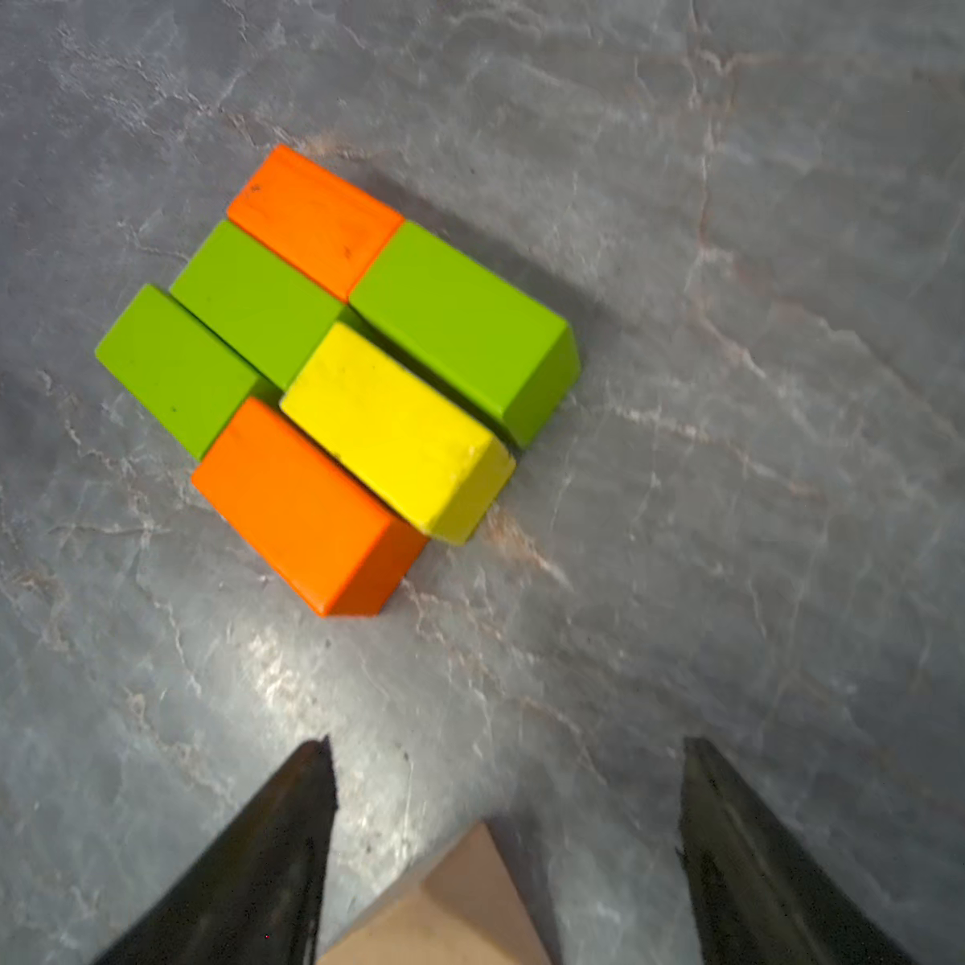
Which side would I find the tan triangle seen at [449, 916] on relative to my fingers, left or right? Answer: left
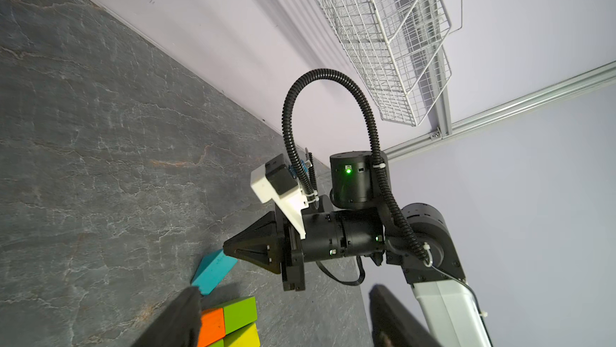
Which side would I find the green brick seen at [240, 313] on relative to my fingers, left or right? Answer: left
